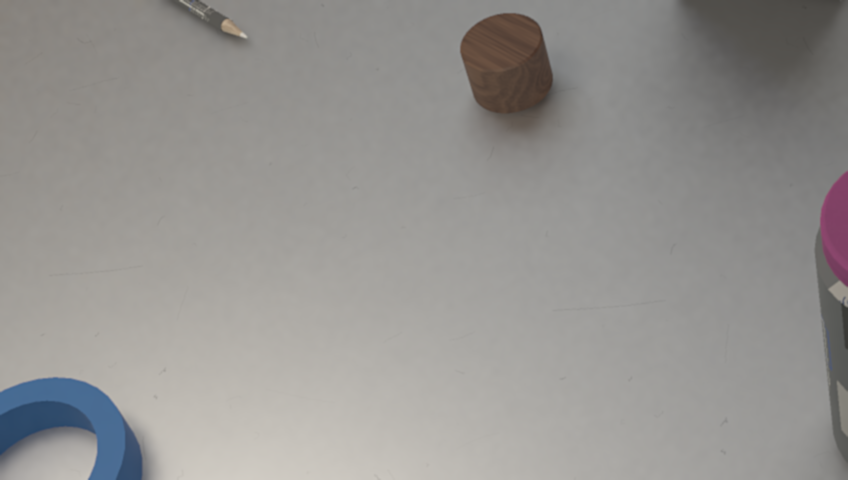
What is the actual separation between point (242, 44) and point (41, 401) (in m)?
0.28

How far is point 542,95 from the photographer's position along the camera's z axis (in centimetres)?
93.7

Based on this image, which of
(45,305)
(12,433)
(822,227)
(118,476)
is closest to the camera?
(822,227)

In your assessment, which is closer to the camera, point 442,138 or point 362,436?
point 362,436

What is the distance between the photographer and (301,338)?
869mm

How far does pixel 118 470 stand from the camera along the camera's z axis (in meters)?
0.81

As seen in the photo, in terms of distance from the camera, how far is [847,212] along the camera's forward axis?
2.122ft

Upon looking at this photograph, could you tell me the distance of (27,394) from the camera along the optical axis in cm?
85.7

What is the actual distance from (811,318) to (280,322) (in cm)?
27.3

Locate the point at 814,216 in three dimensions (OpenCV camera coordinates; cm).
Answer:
(19.7, -1.2, 84.0)

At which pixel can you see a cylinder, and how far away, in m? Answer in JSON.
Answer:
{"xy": [506, 62], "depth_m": 0.915}

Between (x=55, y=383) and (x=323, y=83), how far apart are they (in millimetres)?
251

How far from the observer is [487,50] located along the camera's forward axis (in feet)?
3.04

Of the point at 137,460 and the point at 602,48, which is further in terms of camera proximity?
the point at 602,48

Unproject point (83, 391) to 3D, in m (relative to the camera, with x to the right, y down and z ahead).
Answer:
(-0.173, 0.077, 0.850)

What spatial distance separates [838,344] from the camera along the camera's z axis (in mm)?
671

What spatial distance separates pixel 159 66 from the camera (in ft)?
3.41

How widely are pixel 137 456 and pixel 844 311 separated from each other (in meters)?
0.37
